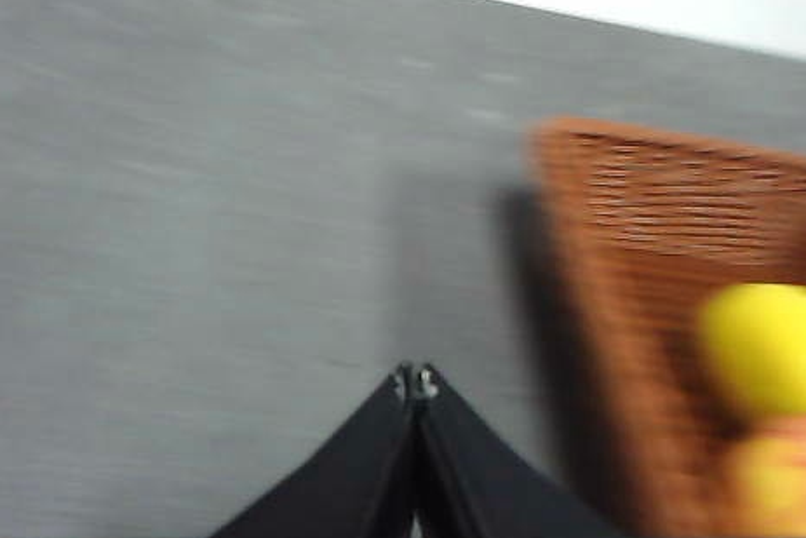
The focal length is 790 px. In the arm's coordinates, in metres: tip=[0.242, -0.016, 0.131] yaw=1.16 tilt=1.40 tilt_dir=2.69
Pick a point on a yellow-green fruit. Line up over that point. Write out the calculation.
Yellow-green fruit: pixel (803, 354)
Spot straight below the gripper: below the image
Error right in the image ≈ 0.150 m
Error up in the image ≈ 0.124 m
Image right, in the arm's axes = (cos(yaw), sin(yaw)) = (cos(1.16), sin(1.16)) = (0.399, 0.917)
Image up, in the arm's axes = (-sin(yaw), cos(yaw)) = (-0.917, 0.399)
Move = error right × image right + error up × image up = 0.150 × (0.399, 0.917) + 0.124 × (-0.917, 0.399) = (-0.054, 0.187) m
Goal = tip + move = (0.242, -0.016) + (-0.054, 0.187) = (0.188, 0.171) m
Length of the move = √((-0.054)² + 0.187²) = 0.195 m
Lined up to begin with (within 0.02 m)? 0.195 ≥ 0.02, so no
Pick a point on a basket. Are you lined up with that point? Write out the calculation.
Basket: pixel (664, 265)
Spot straight below the gripper: below the image
Error right in the image ≈ 0.152 m
Error up in the image ≈ 0.244 m
Image right, in the arm's axes = (cos(yaw), sin(yaw)) = (cos(1.16), sin(1.16)) = (0.399, 0.917)
Image up, in the arm's axes = (-sin(yaw), cos(yaw)) = (-0.917, 0.399)
Move = error right × image right + error up × image up = 0.152 × (0.399, 0.917) + 0.244 × (-0.917, 0.399) = (-0.163, 0.237) m
Goal = tip + move = (0.242, -0.016) + (-0.163, 0.237) = (0.079, 0.221) m
Length of the move = √((-0.163)² + 0.237²) = 0.288 m
Lined up (within 0.02 m)? 0.288 ≥ 0.02, so no
